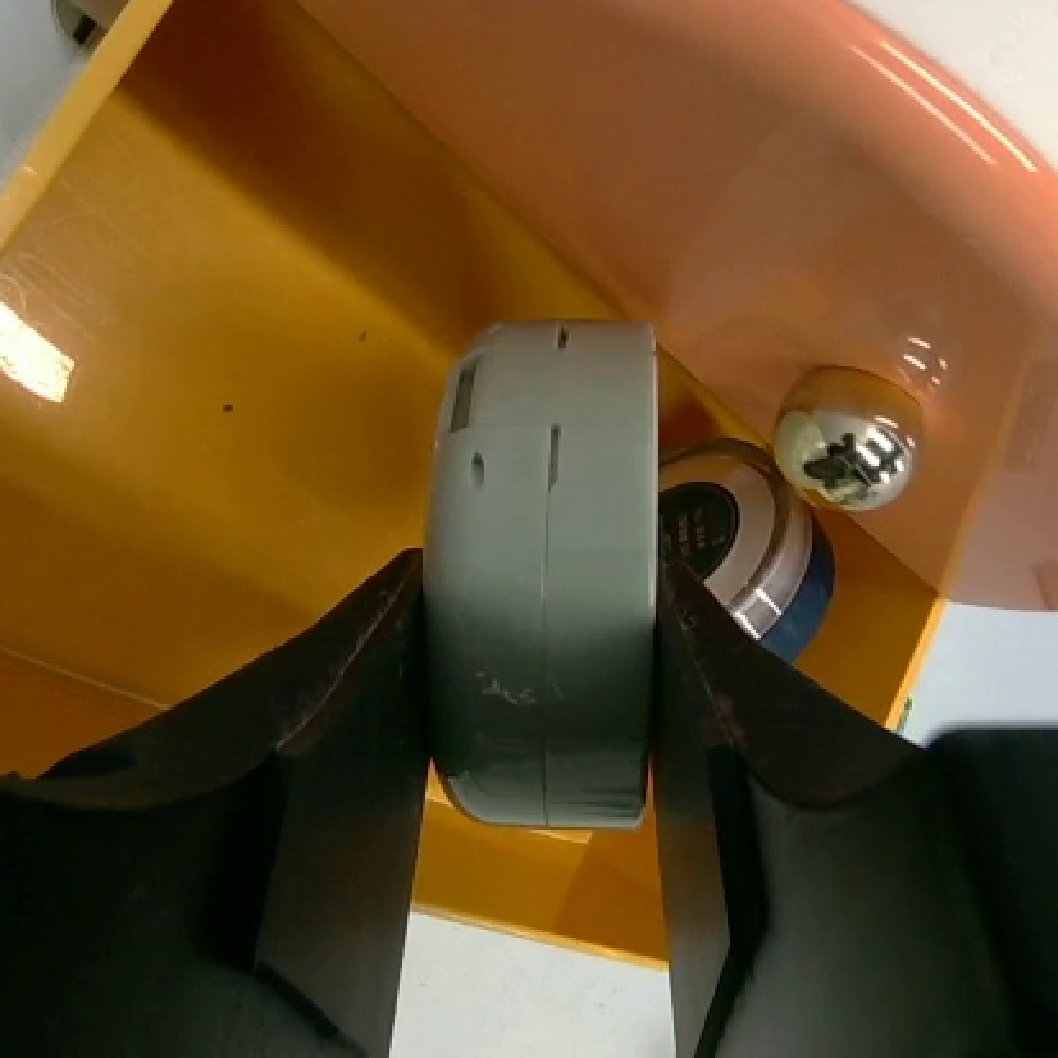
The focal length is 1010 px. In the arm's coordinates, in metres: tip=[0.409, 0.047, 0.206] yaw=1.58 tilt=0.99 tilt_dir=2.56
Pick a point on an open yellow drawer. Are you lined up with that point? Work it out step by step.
Open yellow drawer: pixel (157, 341)
Where the gripper would land if lowered straight down: (292, 500)
Error right in the picture ≈ -0.028 m
Error up in the picture ≈ 0.034 m
Picture right, in the arm's axes = (cos(yaw), sin(yaw)) = (cos(1.58), sin(1.58)) = (-0.009, 1.000)
Picture up, in the arm's axes = (-sin(yaw), cos(yaw)) = (-1.000, -0.009)
Move = error right × picture right + error up × picture up = -0.028 × (-0.009, 1.000) + 0.034 × (-1.000, -0.009) = (-0.034, -0.028) m
New position = tip + move = (0.409, 0.047) + (-0.034, -0.028) = (0.375, 0.019) m
Length of the move = √((-0.034)² + (-0.028)²) = 0.044 m
Lined up (within 0.02 m)? 0.044 ≥ 0.02, so no
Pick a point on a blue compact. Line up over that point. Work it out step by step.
Blue compact: pixel (759, 554)
Where the gripper would land if lowered straight down: (292, 500)
Error right in the picture ≈ 0.083 m
Error up in the picture ≈ -0.014 m
Picture right, in the arm's axes = (cos(yaw), sin(yaw)) = (cos(1.58), sin(1.58)) = (-0.009, 1.000)
Picture up, in the arm's axes = (-sin(yaw), cos(yaw)) = (-1.000, -0.009)
Move = error right × picture right + error up × picture up = 0.083 × (-0.009, 1.000) + (-0.014) × (-1.000, -0.009) = (0.013, 0.083) m
New position = tip + move = (0.409, 0.047) + (0.013, 0.083) = (0.422, 0.130) m
Length of the move = √(0.013² + 0.083²) = 0.084 m
Lined up before moving (within 0.02 m)? 0.084 ≥ 0.02, so no
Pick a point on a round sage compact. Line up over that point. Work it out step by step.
Round sage compact: pixel (541, 500)
Where the gripper would land if lowered straight down: (292, 500)
Error right in the picture ≈ -0.015 m (measured in the arm's xy plane; from this camera angle, the point appears right of the landing spot)
Error up in the picture ≈ 0.014 m
Picture right, in the arm's axes = (cos(yaw), sin(yaw)) = (cos(1.58), sin(1.58)) = (-0.009, 1.000)
Picture up, in the arm's axes = (-sin(yaw), cos(yaw)) = (-1.000, -0.009)
Move = error right × picture right + error up × picture up = -0.015 × (-0.009, 1.000) + 0.014 × (-1.000, -0.009) = (-0.014, -0.015) m
New position = tip + move = (0.409, 0.047) + (-0.014, -0.015) = (0.395, 0.032) m
Length of the move = √((-0.014)² + (-0.015)²) = 0.021 m
Lined up before moving (within 0.02 m)? 0.021 ≥ 0.02, so no
